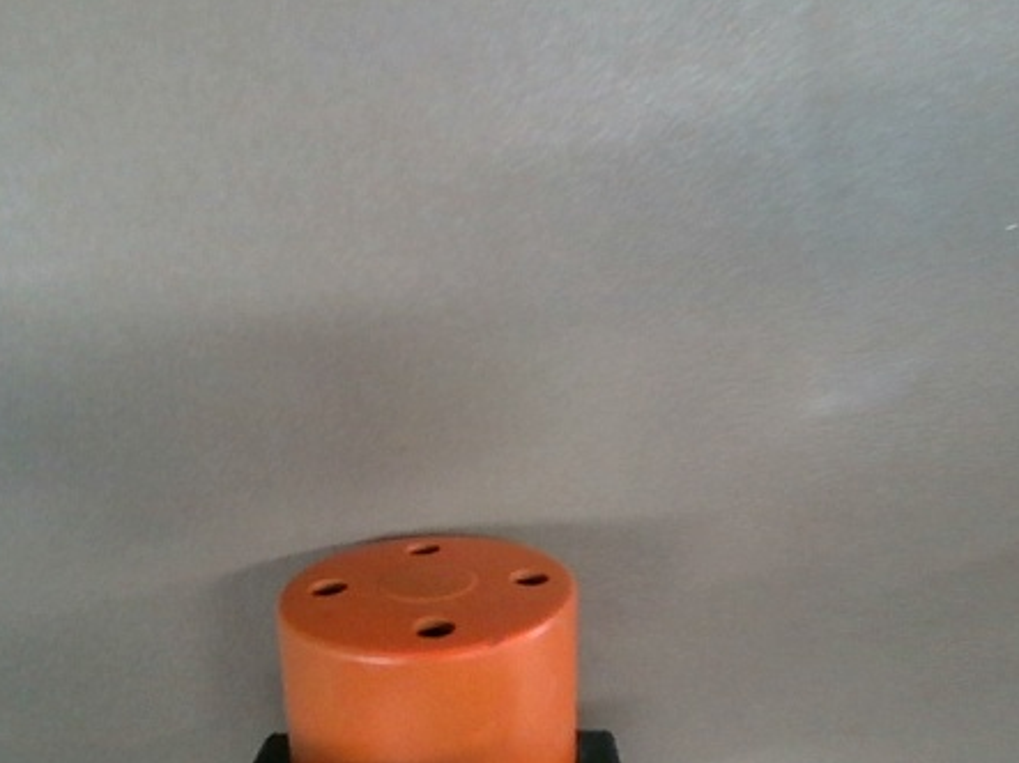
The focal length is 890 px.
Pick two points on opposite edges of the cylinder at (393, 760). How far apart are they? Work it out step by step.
Actual size ≈ 4.2 cm
Opposite edges: (293, 760), (576, 760)
Size in pixels = 576 - 293 = 283 px
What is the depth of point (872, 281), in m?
0.16
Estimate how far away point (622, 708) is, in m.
0.17
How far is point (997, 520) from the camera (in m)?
0.17
